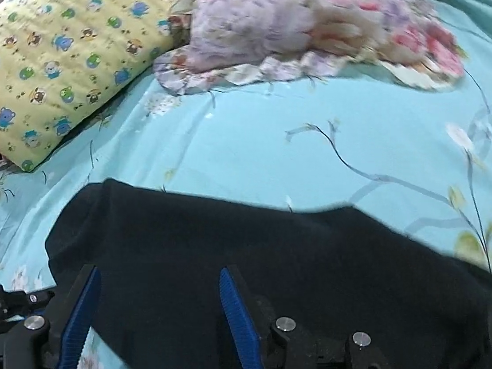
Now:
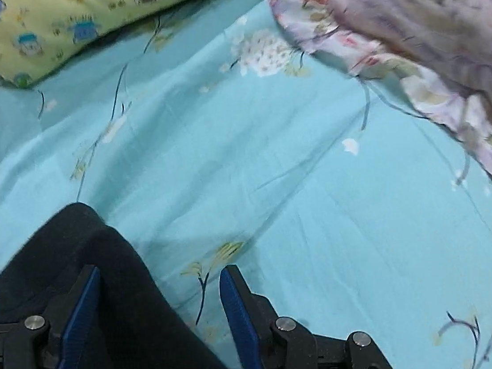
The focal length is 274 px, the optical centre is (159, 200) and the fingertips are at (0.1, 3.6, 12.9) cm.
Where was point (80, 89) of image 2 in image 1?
[68, 162]
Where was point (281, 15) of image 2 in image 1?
[164, 82]
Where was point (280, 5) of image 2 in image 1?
[162, 77]
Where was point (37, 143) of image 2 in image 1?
[49, 195]
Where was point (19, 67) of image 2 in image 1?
[26, 155]
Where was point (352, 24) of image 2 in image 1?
[200, 69]
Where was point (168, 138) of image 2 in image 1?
[127, 156]
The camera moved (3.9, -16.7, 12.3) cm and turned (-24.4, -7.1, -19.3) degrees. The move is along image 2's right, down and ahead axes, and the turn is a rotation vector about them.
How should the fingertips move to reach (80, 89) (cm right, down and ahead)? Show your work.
Same point in image 1: (68, 162)
Lens distortion: significant, but it mostly cancels in the depth
Without the rotation = (68, 162) rotated by (24.4, 7.1, 19.3) degrees = (133, 4)
Parallax in y = 4 - 89 = -85 px
Pixels from centre = 4 - 200 = -196 px
Depth = (focal length * move down - pixels from centre * move ahead) / parallax = (274 * (-16.7) - (-196) * 12.3) / (-85) = (-4575.8 - (-2410.8)) / (-85) = -2165 / (-85) = 25.5 cm
Right of the camera: about -8.1 cm
Down from the camera: about -11.3 cm
Offset = (right, down, depth) - fingertips = (-8.1, -11.3, 25.5) - (0.1, 3.6, 12.9) = (-8.2, -14.9, 12.6) cm
Between the fingers? no
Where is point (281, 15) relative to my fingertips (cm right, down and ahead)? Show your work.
Same point in image 1: (164, 82)
Lens distortion: too large to triangulate
Depth by eye: about 17.7 cm
Right of the camera: about 10.4 cm
Down from the camera: about -15.8 cm
Offset = (right, down, depth) - fingertips = (10.4, -15.8, 17.7) - (0.1, 3.6, 12.9) = (10.3, -19.4, 4.8) cm
Between the fingers? no
